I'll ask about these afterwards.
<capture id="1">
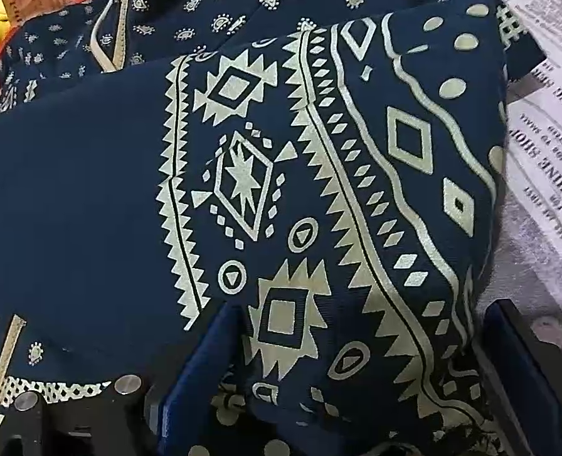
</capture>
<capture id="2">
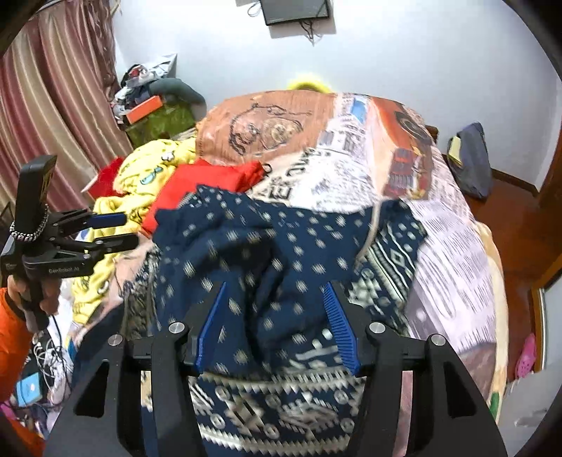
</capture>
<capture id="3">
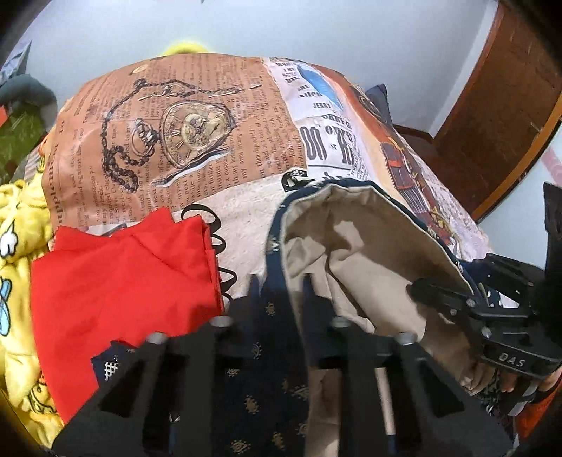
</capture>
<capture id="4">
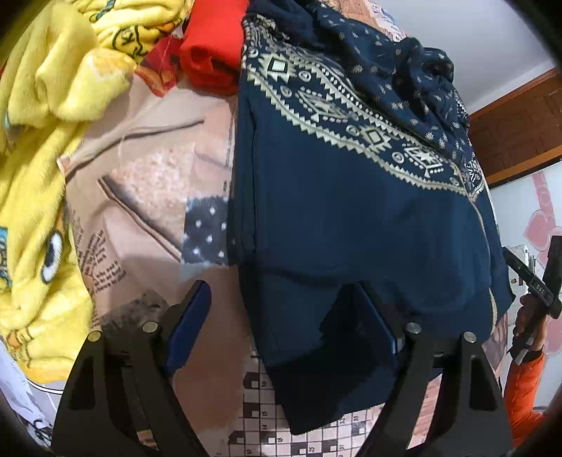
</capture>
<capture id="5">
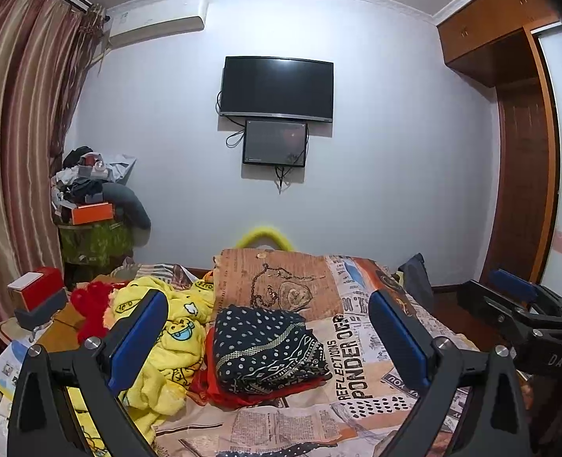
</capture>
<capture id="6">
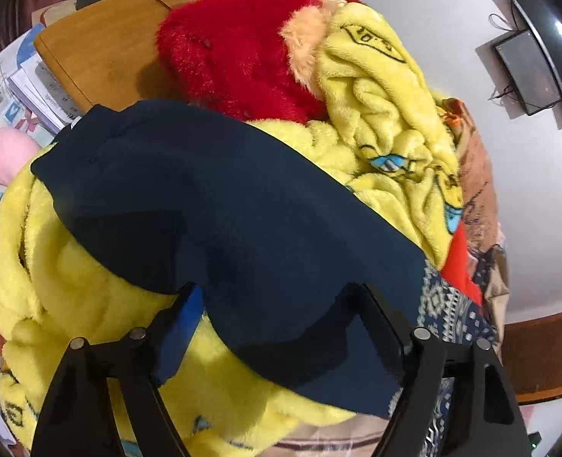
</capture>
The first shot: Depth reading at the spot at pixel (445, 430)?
~8.4 cm
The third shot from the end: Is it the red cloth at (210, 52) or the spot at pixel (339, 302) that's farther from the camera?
The red cloth at (210, 52)
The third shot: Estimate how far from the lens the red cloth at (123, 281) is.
~15.9 cm
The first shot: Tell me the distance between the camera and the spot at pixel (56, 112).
~19.5 cm
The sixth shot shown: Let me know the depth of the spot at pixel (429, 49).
~58.4 cm
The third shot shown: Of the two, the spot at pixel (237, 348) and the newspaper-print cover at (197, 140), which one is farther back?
The newspaper-print cover at (197, 140)
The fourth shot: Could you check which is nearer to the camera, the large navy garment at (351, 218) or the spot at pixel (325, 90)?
The large navy garment at (351, 218)
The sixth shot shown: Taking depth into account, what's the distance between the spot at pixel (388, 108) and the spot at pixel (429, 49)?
~90.5 cm
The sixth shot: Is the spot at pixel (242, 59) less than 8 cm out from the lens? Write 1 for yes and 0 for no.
0
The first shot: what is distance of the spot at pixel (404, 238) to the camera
~9.6 cm
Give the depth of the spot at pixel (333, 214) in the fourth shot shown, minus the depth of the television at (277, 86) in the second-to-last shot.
-123.3 cm
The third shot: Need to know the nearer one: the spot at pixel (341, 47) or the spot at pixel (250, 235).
The spot at pixel (250, 235)
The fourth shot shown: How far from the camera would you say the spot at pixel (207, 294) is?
~10.0 cm
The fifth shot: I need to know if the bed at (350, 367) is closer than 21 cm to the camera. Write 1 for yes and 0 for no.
0
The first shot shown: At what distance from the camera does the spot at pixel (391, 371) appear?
~8.9 cm
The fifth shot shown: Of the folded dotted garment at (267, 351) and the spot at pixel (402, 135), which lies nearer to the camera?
The folded dotted garment at (267, 351)
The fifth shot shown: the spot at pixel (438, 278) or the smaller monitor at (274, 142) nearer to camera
The smaller monitor at (274, 142)
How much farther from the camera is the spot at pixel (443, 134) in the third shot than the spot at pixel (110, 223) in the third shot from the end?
138.1 cm
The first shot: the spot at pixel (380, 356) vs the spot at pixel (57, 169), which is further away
The spot at pixel (57, 169)
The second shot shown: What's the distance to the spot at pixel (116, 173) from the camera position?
~60.6 cm
